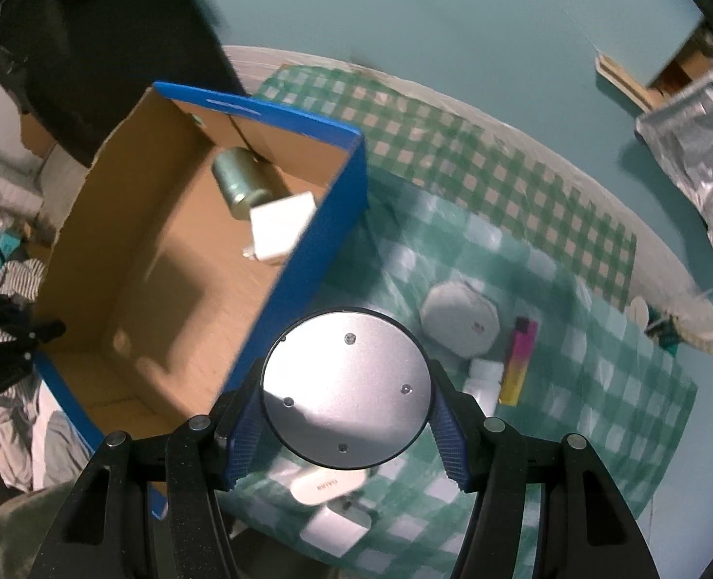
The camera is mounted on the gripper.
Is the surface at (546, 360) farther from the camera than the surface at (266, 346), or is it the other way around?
the surface at (546, 360)

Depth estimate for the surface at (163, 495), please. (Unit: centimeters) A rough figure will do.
approximately 16 cm

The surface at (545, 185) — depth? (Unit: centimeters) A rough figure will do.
approximately 60 cm

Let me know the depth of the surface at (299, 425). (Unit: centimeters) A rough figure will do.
approximately 9 cm

